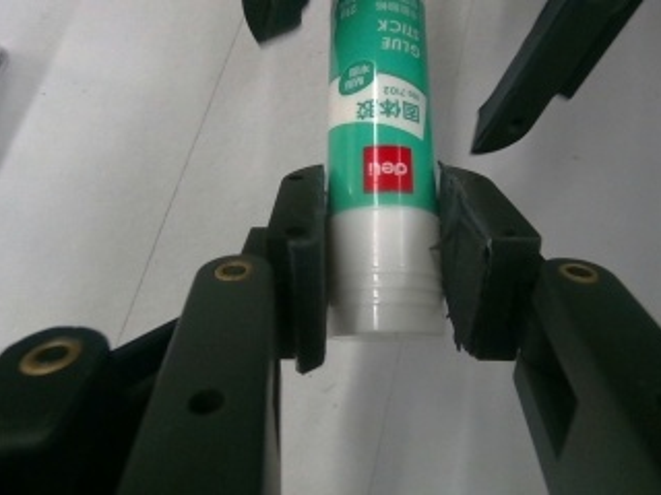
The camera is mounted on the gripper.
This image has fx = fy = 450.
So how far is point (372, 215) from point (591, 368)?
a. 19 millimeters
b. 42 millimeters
b
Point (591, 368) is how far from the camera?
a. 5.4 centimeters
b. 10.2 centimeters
a
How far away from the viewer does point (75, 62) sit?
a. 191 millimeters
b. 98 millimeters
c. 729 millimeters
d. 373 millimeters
a
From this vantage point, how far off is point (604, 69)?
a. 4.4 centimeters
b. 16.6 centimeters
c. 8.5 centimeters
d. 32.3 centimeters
b
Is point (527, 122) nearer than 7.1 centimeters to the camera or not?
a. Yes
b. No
b
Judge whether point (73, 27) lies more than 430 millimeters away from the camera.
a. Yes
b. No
b
